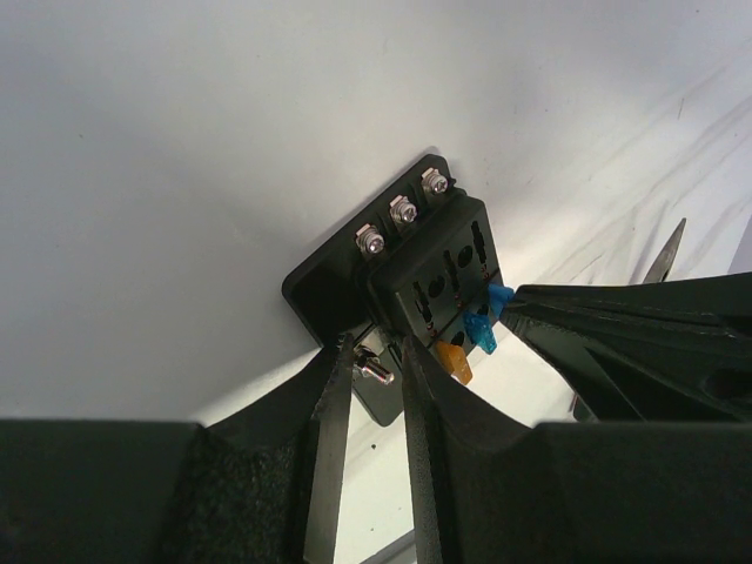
How far in the gripper's pointing direction does the blue fuse at (478,329) lie beyond the fingertips?
1.3 centimeters.
